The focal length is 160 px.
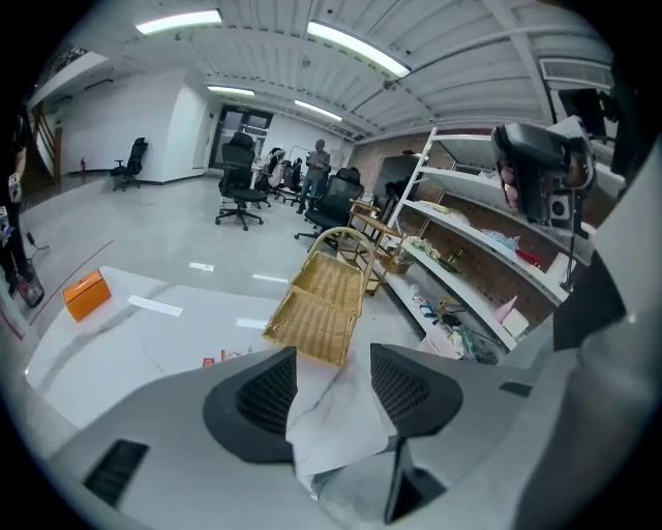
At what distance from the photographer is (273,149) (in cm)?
230.1

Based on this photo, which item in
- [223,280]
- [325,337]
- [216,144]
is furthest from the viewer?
[216,144]

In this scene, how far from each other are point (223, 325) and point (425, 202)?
1920 mm

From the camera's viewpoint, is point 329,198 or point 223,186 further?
point 329,198

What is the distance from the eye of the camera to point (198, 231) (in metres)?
1.41

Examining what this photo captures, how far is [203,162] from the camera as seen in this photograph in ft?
11.81

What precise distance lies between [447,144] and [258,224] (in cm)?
264.2

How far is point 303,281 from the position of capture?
36.3 centimetres

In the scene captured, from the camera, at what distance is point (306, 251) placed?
1.95 metres

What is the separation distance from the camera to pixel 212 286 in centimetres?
95.9

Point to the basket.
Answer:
[322, 301]

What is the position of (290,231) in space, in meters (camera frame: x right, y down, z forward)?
(-0.668, -0.566, 2.311)

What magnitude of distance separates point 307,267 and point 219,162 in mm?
6338

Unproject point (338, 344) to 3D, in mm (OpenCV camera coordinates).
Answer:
(15, 225, 432)

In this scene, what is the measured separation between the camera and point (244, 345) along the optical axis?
35.6 cm

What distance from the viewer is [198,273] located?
0.98 m

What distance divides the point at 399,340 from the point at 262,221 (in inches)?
89.50

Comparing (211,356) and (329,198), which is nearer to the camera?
(211,356)
